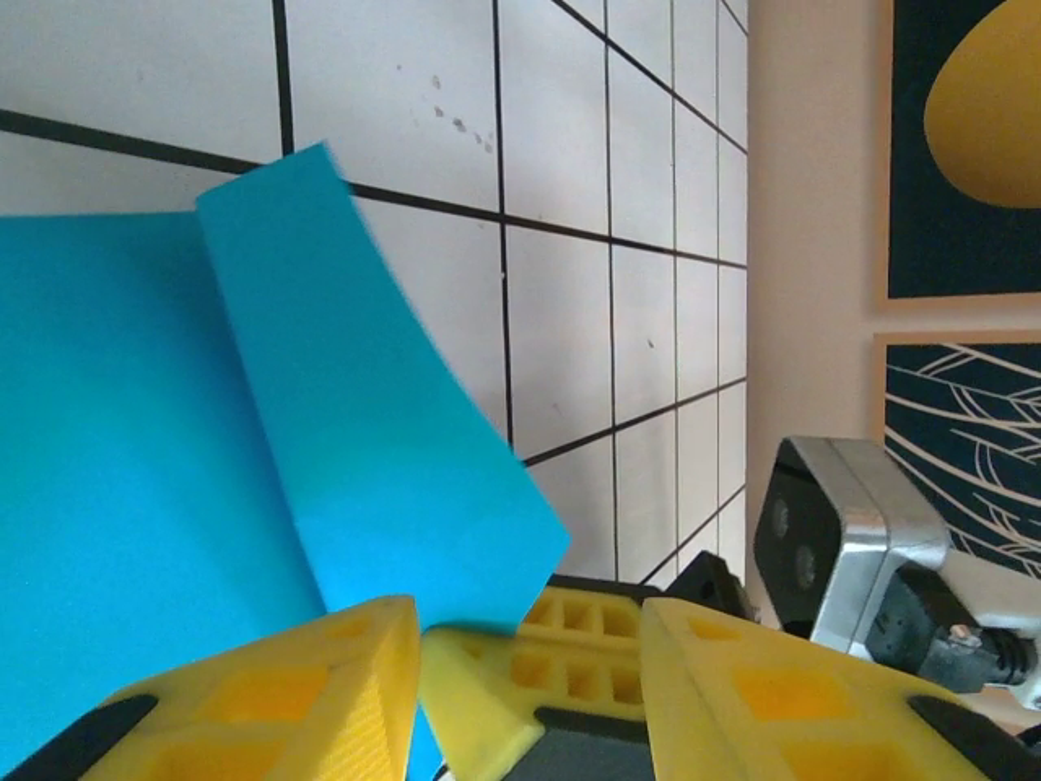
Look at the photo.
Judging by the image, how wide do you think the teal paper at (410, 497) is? Roughly 42 mm.
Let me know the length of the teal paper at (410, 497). It comes to about 117 mm.
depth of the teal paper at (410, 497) Approximately 142 mm.
